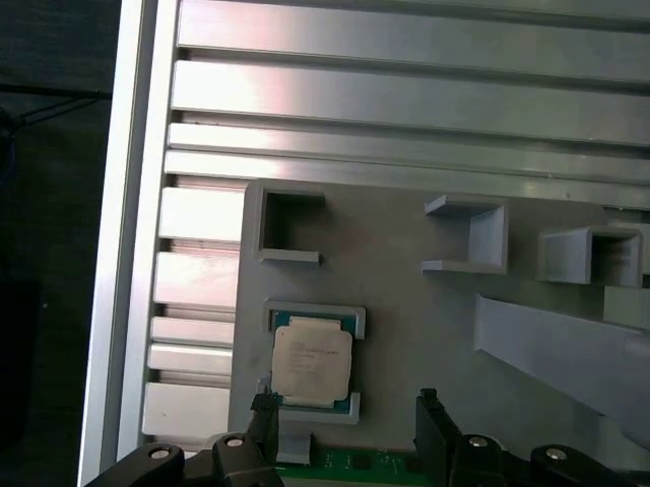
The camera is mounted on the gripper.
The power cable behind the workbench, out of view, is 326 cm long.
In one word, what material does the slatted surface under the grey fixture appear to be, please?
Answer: Metal
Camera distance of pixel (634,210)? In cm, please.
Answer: 24.7 cm
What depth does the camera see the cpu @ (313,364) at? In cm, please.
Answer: 22.2 cm
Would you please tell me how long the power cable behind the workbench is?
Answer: The power cable is 326 cm long.
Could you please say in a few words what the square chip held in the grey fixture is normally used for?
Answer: Running a computer's instructions
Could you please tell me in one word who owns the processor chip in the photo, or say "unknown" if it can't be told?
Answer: Unknown
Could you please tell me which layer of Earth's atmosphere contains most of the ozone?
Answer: The stratosphere
